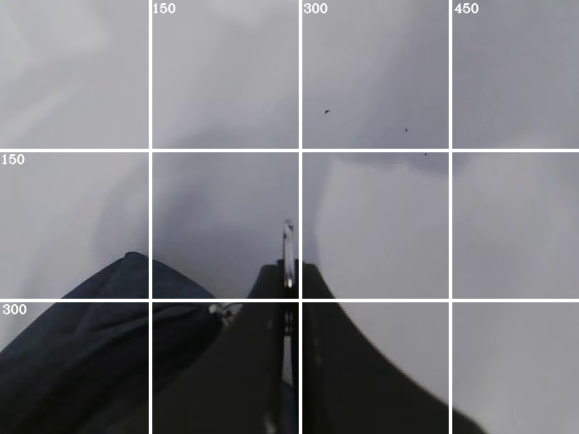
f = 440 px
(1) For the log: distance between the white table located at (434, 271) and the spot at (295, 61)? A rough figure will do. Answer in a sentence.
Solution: Measured in 3D, the distance from the white table located at (434, 271) to the spot at (295, 61) is 4 inches.
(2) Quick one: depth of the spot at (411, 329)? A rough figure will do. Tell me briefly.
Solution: The spot at (411, 329) is at a depth of 7 inches.
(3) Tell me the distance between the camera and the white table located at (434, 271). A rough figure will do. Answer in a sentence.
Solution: The camera's distance to the white table located at (434, 271) comes out to 7 inches.
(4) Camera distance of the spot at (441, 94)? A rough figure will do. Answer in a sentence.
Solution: The distance from the camera to the spot at (441, 94) is 7 inches.
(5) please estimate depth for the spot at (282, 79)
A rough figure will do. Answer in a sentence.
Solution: Looking through the camera, the spot at (282, 79) is about 8 inches away.
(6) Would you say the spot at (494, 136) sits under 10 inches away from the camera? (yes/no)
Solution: Yes
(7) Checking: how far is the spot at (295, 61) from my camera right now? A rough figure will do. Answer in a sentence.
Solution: Along the camera's viewing axis, the spot at (295, 61) is 8 inches out.
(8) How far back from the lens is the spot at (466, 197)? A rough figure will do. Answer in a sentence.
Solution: Looking through the camera, the spot at (466, 197) is about 7 inches away.
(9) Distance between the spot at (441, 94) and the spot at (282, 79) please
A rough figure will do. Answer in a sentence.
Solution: Measured point to point, the spot at (441, 94) and the spot at (282, 79) are 3 inches apart.
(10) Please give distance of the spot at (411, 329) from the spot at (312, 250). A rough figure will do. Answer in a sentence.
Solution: The vector from the spot at (411, 329) to the spot at (312, 250) has a length of 2 inches.
